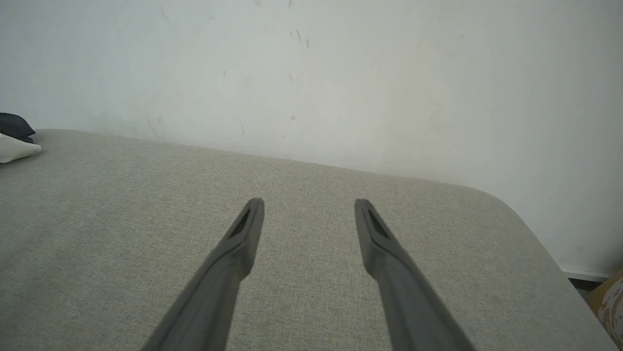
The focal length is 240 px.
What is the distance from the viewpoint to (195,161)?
424 mm

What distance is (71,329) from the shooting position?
0.618 ft

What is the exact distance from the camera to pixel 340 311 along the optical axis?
0.720ft

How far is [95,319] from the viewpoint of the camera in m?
0.20

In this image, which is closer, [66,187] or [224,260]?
[224,260]

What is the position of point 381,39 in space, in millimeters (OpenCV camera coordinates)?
(127, -241, 425)

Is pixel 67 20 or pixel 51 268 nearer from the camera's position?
pixel 51 268

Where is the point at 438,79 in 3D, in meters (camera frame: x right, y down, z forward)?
(0.238, -0.178, 0.443)

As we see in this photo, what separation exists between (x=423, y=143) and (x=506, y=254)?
27.3 centimetres

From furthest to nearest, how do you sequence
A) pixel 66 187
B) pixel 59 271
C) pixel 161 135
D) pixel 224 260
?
pixel 161 135, pixel 66 187, pixel 59 271, pixel 224 260

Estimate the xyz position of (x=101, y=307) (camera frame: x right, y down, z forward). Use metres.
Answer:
(-0.182, 0.116, 0.203)

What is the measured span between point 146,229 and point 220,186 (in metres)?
0.11

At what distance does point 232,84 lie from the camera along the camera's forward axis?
0.53m

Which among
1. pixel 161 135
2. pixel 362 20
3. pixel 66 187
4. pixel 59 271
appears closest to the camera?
pixel 59 271

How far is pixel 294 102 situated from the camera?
521 mm

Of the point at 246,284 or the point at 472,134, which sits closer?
the point at 246,284

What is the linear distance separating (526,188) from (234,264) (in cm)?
68.4

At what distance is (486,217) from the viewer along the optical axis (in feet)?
1.22

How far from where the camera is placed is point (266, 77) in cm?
50.3

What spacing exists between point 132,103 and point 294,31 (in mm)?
459

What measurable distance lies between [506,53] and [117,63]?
80.4 centimetres

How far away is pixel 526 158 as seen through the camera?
49.2 centimetres

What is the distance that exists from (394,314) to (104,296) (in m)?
0.26
